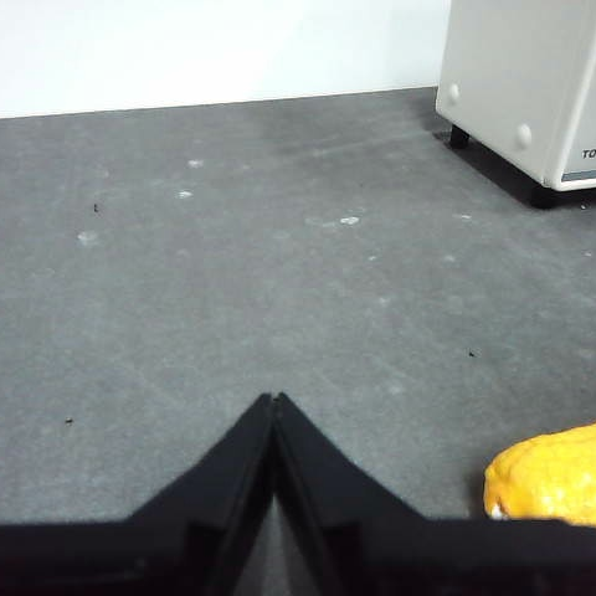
how to center the jaws on the yellow corn cob? left or right, up or down, how much
A) 10.9 cm to the left; 5.9 cm down
B) 10.9 cm to the right; 5.9 cm up
C) 10.9 cm to the left; 5.9 cm up
D) 10.9 cm to the right; 5.9 cm down
D
Advance the TCP 3 cm along its approach direction: would it remain short of the yellow corn cob?
A) No
B) Yes
B
